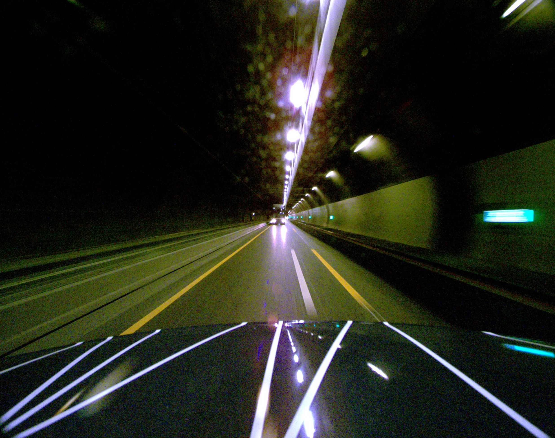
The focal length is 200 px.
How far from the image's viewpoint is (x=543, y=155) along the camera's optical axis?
175 inches

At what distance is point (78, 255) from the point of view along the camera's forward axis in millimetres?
9694

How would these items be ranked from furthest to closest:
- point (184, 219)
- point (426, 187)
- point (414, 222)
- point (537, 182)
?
1. point (184, 219)
2. point (414, 222)
3. point (426, 187)
4. point (537, 182)

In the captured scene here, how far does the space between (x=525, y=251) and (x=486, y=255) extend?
93 centimetres

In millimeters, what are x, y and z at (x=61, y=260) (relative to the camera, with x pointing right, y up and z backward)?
(-8939, -1719, -8675)

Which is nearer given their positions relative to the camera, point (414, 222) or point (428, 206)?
point (428, 206)

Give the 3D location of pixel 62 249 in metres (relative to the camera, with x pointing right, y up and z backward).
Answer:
(-10.31, -1.45, -10.03)

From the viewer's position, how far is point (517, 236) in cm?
512

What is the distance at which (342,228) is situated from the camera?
20246 mm

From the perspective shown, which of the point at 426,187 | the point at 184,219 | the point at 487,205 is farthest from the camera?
the point at 184,219

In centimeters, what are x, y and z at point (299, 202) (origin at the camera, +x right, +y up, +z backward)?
(607, 446, -5636)

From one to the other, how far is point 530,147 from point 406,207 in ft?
18.0

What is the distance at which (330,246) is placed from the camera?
11.0 meters

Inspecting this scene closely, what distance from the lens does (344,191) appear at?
60.1 ft

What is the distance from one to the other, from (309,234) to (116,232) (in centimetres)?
1448

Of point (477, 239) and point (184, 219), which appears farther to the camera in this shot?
point (184, 219)

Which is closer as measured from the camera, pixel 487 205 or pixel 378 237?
pixel 487 205

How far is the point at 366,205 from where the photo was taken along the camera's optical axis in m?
14.6

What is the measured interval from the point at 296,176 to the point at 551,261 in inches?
618

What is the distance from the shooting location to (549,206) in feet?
14.8

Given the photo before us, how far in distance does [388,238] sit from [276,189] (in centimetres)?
3932

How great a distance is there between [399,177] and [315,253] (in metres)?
5.54

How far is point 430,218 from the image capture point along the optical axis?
8282 mm
